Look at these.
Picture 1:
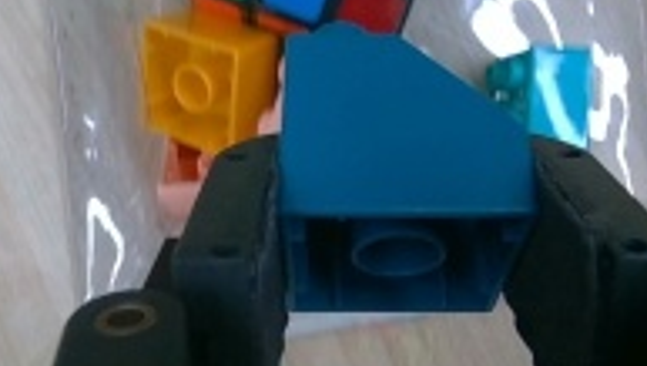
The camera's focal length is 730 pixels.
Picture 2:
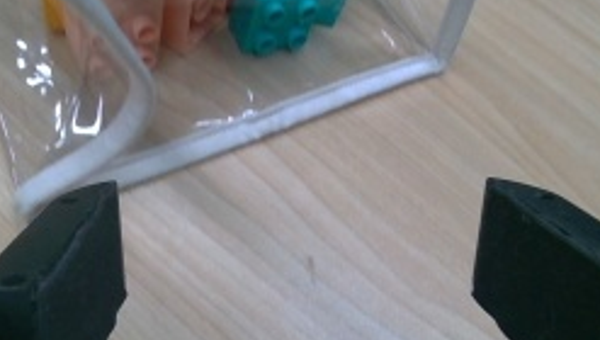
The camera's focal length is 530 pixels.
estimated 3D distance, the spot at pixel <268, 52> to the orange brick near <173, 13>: 0.047 m
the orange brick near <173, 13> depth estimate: 0.206 m
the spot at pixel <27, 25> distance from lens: 0.209 m
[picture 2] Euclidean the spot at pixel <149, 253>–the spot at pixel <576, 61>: 0.260 m
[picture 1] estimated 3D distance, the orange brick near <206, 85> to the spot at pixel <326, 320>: 0.090 m
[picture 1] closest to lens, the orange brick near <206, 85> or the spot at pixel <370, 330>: the orange brick near <206, 85>
